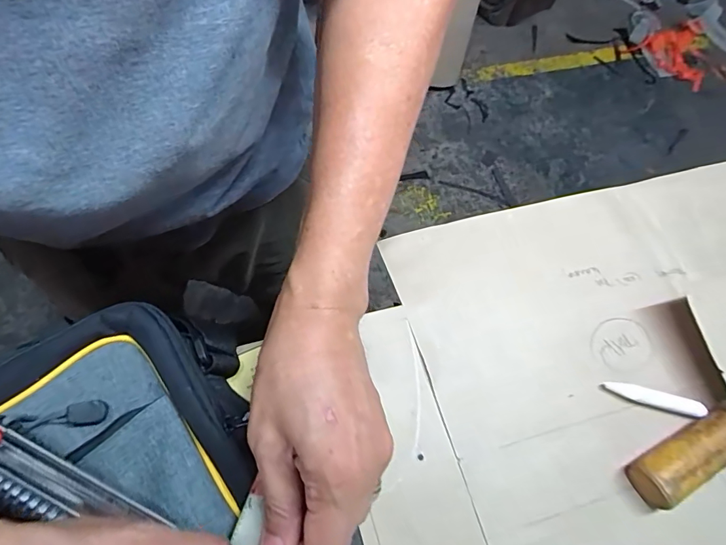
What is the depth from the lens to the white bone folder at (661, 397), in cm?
31.4
